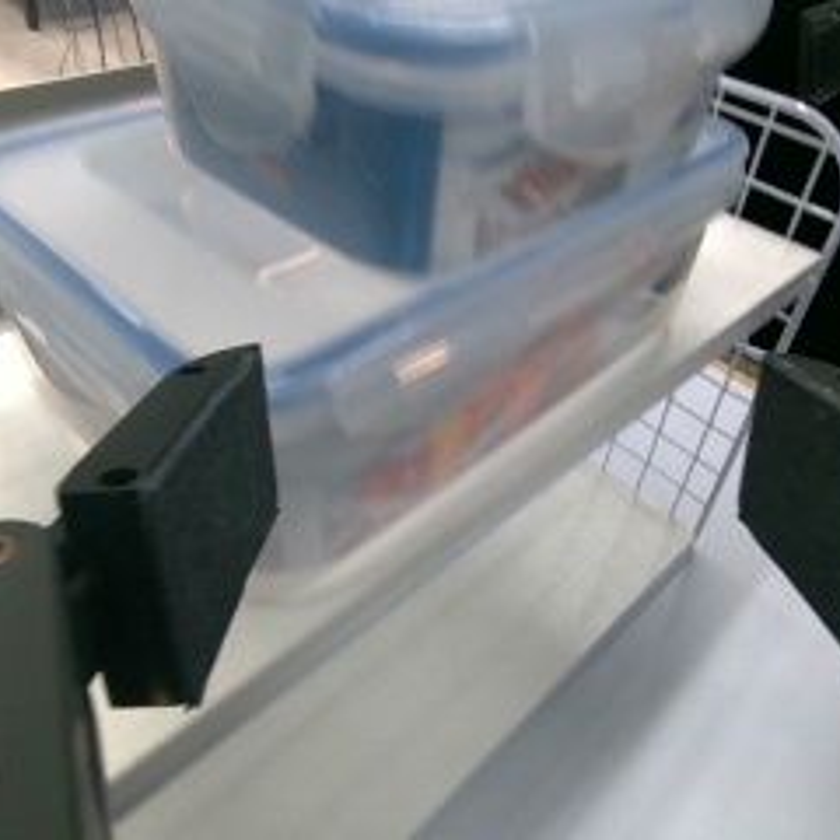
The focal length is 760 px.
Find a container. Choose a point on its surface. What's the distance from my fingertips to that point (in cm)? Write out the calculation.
Where the fingertips would meet: pixel (526, 433), depth ≈ 11.2 cm
Container: pixel (418, 124), depth ≈ 12.9 cm
Forward = object depth − fingertip depth = 12.9 − 11.2 = 1.7 cm
Right of the fingertips ≈ -1.7 cm
Down from the fingertips ≈ -5.2 cm
Distance = √(forward² + right² + down²) = √(1.7² + (-1.7)² + (-5.2)²) = 5.7 cm
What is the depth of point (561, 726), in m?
0.36
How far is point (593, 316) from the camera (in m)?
0.20
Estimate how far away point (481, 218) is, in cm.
15.1
